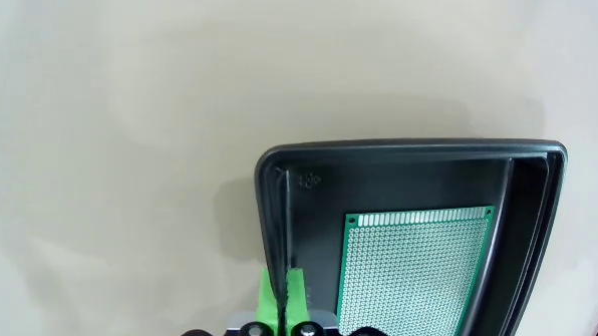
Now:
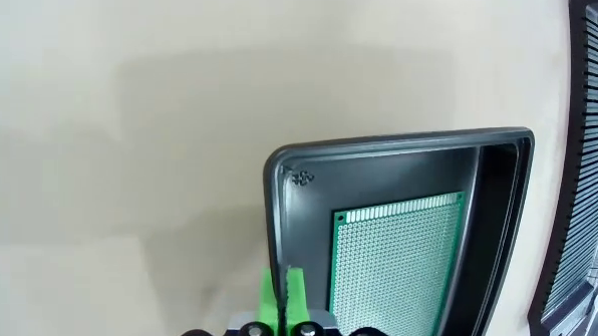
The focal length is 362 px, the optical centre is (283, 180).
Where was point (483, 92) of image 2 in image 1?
hidden
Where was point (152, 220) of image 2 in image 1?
[44, 286]
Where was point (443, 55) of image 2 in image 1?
[423, 97]
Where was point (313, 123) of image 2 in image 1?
[189, 209]
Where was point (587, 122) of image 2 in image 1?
out of view
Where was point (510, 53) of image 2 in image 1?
[562, 82]
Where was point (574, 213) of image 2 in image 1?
out of view
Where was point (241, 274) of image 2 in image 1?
out of view
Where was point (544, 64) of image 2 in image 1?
out of view
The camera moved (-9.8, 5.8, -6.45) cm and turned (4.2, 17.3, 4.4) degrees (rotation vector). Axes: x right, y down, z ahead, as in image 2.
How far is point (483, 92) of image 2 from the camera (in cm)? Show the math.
Match in image 1: hidden, so can't triangulate
Depth ≈ 24.5 cm
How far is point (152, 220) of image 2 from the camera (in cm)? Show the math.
Match in image 1: (44, 286)
Lens distortion: too large to triangulate
Depth ≈ 17.4 cm
